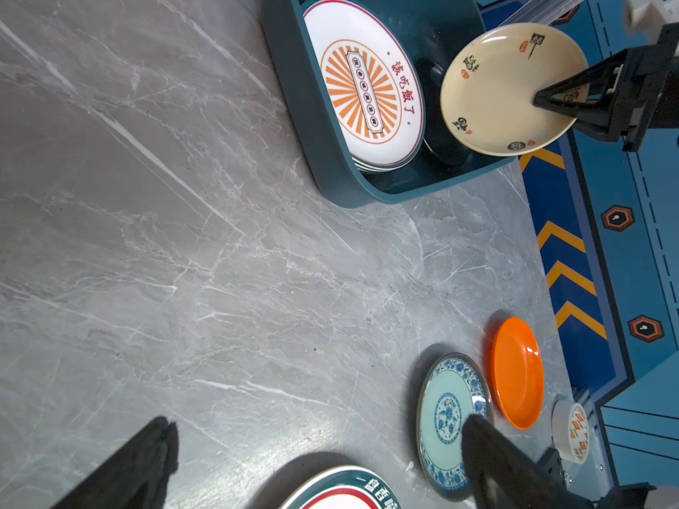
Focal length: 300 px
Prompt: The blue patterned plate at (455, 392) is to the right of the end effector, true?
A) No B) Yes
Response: B

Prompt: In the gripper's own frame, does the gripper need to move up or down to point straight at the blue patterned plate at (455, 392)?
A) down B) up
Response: A

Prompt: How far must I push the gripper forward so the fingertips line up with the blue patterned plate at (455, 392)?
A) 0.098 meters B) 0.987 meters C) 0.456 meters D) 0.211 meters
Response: D

